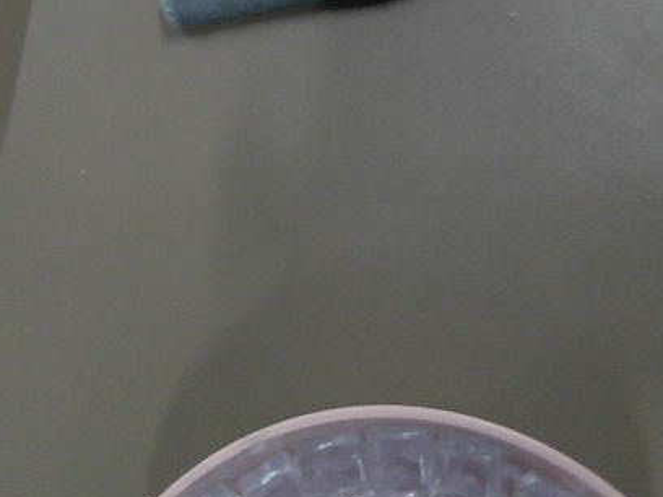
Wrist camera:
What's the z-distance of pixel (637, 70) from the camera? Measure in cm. That's 30.9 cm.
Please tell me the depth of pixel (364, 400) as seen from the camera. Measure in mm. It's about 314 mm away.
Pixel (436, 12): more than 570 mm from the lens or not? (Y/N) N
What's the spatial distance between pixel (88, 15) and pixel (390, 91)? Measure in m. Straight line: 0.153 m.
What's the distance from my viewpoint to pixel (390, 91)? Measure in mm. Approximately 329 mm.
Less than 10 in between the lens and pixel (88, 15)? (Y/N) N
